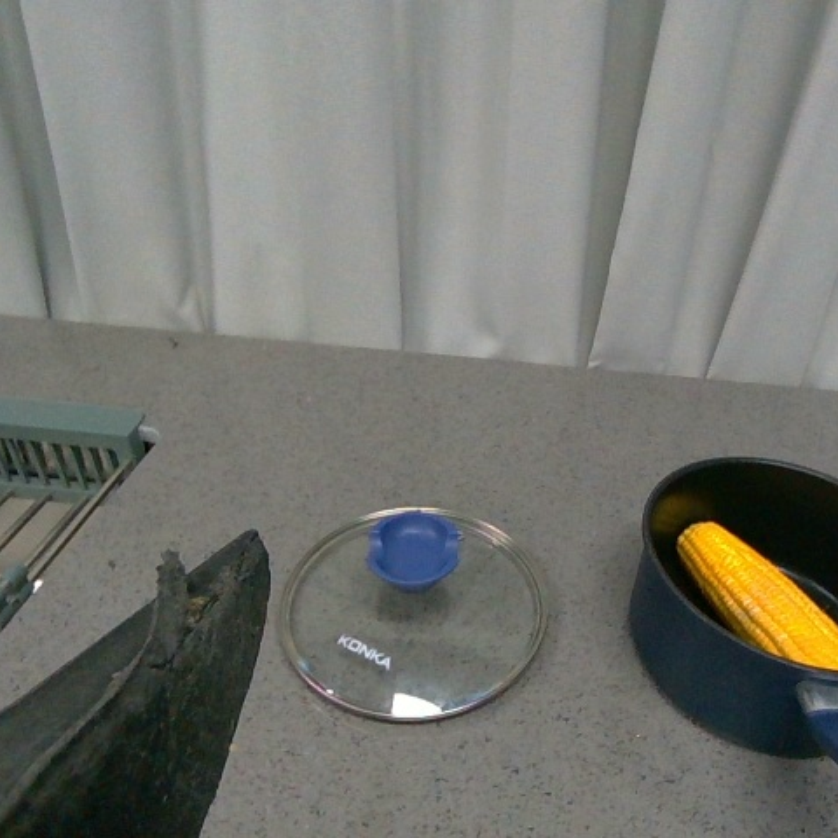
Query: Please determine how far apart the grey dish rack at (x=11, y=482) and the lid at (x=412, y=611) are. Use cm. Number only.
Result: 43.6
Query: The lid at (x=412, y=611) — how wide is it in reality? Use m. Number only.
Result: 0.168
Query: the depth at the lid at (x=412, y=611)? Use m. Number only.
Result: 0.447
